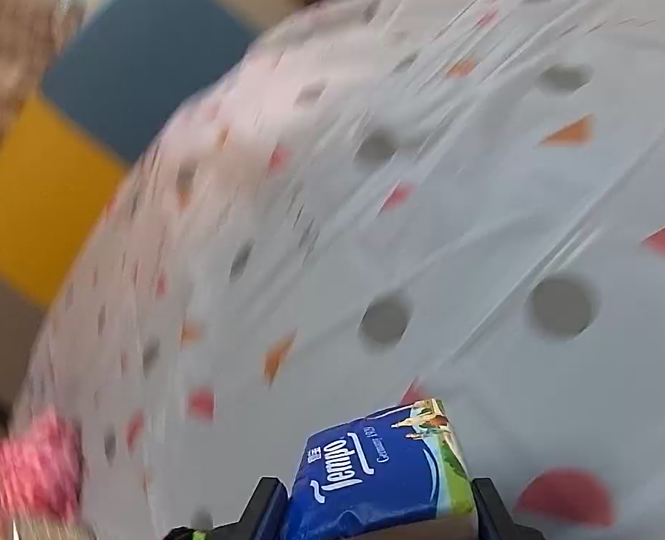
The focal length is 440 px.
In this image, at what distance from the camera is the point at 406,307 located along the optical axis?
0.219 m

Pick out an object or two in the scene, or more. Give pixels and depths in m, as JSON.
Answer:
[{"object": "glossy blue plastic wrapper", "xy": [377, 501], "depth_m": 0.091}]

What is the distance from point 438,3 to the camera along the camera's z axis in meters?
0.432

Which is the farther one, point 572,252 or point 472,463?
point 572,252

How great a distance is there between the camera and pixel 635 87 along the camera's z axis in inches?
7.76

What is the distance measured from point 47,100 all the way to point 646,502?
102.4cm

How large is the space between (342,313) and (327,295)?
2.0 cm

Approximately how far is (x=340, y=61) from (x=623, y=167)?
0.344m

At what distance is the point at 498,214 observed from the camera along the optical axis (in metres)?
0.211

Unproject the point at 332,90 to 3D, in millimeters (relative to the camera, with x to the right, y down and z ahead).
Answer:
(-3, -169, 387)

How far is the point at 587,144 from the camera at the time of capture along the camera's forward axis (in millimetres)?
199

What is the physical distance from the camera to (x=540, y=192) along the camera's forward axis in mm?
203

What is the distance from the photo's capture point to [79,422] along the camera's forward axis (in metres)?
0.459

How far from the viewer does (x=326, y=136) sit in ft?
1.095

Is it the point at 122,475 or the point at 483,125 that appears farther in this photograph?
the point at 122,475

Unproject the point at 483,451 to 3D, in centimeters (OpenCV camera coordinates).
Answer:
(5.9, 6.9, 15.3)

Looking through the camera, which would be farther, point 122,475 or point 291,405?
point 122,475

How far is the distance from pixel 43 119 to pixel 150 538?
2.754 feet
